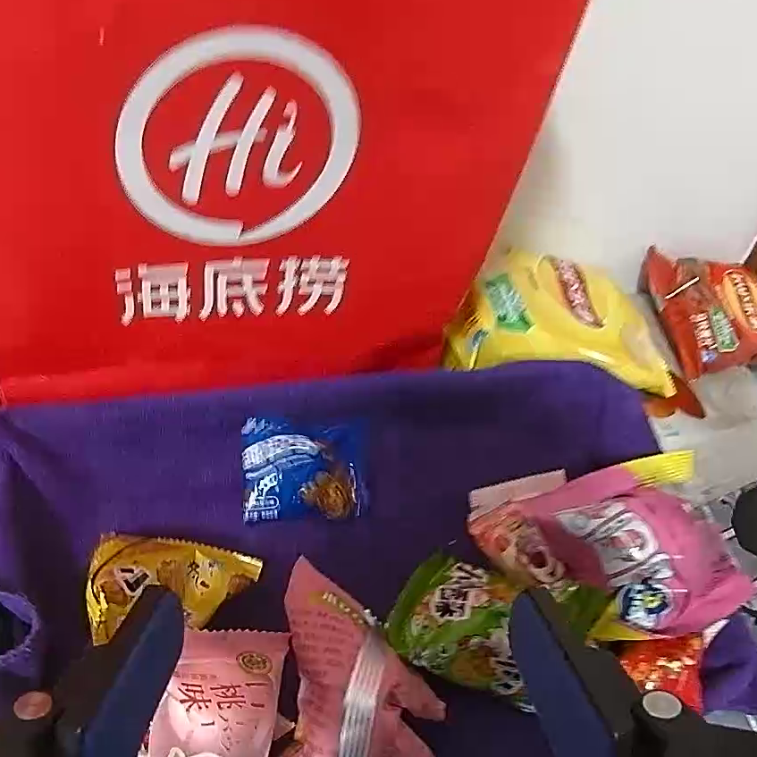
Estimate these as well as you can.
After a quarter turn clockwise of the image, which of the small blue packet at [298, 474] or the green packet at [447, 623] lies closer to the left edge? the green packet
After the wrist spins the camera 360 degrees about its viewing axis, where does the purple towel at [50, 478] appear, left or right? left
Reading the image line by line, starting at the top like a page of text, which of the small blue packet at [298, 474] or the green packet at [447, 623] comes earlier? the small blue packet
